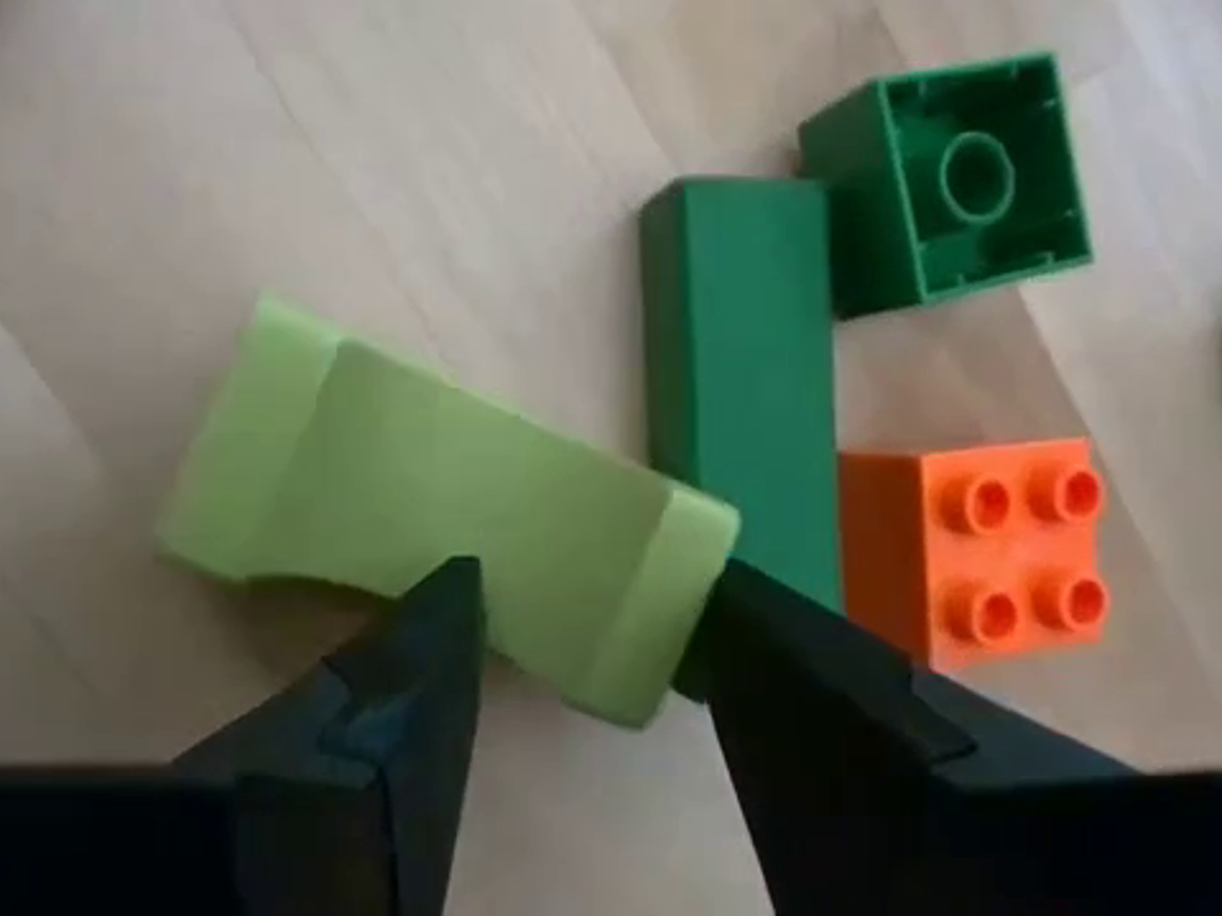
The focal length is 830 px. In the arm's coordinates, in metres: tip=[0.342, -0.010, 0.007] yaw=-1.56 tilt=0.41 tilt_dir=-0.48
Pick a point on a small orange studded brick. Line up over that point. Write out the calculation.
Small orange studded brick: at (973, 552)
Going straight down, the gripper lands at: (604, 602)
Gap right in the picture: about 0.057 m
Gap up in the picture: about 0.005 m
Picture right, in the arm's axes = (cos(yaw), sin(yaw)) = (cos(-1.56), sin(-1.56)) = (0.011, -1.000)
Picture up, in the arm's axes = (-sin(yaw), cos(yaw)) = (1.000, 0.011)
Move = gap right * picture right + gap up * picture up = 0.057 * (0.011, -1.000) + 0.005 * (1.000, 0.011) = (0.006, -0.057) m
Target = tip + move = (0.342, -0.010) + (0.006, -0.057) = (0.348, -0.067) m
Length of the move = sqrt(0.006^2 + (-0.057)^2) = 0.057 m
Lined up to begin with (within 0.02 m)? 0.057 >= 0.02, so no
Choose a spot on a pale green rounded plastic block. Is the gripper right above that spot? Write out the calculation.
Pale green rounded plastic block: at (445, 531)
Going straight down, the gripper lands at: (604, 602)
Gap right in the picture: about -0.021 m
Gap up in the picture: about 0.009 m
Picture right, in the arm's axes = (cos(yaw), sin(yaw)) = (cos(-1.56), sin(-1.56)) = (0.011, -1.000)
Picture up, in the arm's axes = (-sin(yaw), cos(yaw)) = (1.000, 0.011)
Move = gap right * picture right + gap up * picture up = -0.021 * (0.011, -1.000) + 0.009 * (1.000, 0.011) = (0.009, 0.021) m
Target = tip + move = (0.342, -0.010) + (0.009, 0.021) = (0.351, 0.011) m
Length of the move = sqrt(0.009^2 + 0.021^2) = 0.023 m
Lined up (within 0.02 m)? 0.023 >= 0.02, so no
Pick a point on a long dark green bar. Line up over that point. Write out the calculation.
Long dark green bar: at (741, 384)
Going straight down, the gripper lands at: (604, 602)
Gap right in the picture: about 0.020 m
Gap up in the picture: about 0.030 m
Picture right, in the arm's axes = (cos(yaw), sin(yaw)) = (cos(-1.56), sin(-1.56)) = (0.011, -1.000)
Picture up, in the arm's axes = (-sin(yaw), cos(yaw)) = (1.000, 0.011)
Move = gap right * picture right + gap up * picture up = 0.020 * (0.011, -1.000) + 0.030 * (1.000, 0.011) = (0.030, -0.020) m
Target = tip + move = (0.342, -0.010) + (0.030, -0.020) = (0.372, -0.030) m
Length of the move = sqrt(0.030^2 + (-0.020)^2) = 0.036 m
Lined up to begin with (within 0.02 m)? 0.036 >= 0.02, so no
